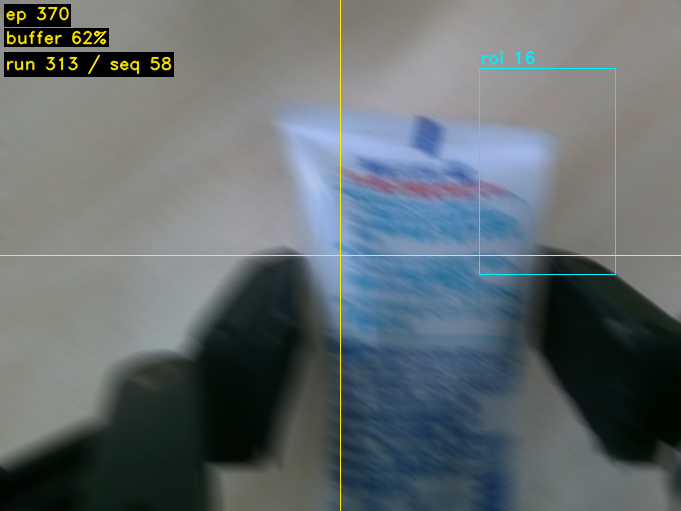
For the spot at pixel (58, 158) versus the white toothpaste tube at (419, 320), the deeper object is the spot at pixel (58, 158).
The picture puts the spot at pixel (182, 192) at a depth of 11.9 cm.
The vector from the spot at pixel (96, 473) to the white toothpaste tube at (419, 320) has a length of 5.5 cm.
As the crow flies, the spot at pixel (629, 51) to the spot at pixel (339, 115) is 8.0 cm.
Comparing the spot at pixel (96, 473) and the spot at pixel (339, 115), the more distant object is the spot at pixel (339, 115).
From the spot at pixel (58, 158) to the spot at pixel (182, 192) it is 3.2 cm.
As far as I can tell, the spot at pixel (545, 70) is 11.7 cm from the camera.
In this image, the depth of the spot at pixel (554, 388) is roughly 11.3 cm.
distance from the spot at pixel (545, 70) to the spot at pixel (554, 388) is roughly 8.2 cm
